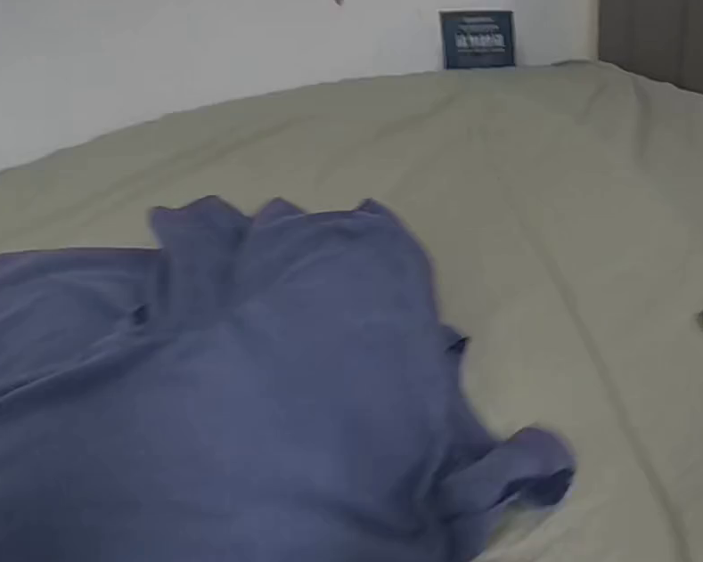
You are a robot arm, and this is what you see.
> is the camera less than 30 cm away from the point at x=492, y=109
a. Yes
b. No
b
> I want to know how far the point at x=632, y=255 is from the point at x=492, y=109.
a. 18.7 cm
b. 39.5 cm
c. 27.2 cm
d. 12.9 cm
b
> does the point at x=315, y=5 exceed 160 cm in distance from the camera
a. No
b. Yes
a
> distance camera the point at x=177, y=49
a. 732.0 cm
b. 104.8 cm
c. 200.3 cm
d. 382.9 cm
b
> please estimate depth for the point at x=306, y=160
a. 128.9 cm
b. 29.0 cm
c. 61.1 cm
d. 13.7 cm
c
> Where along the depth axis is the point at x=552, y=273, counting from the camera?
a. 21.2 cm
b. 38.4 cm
b
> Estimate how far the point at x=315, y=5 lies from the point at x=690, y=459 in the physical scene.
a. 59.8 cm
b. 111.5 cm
b
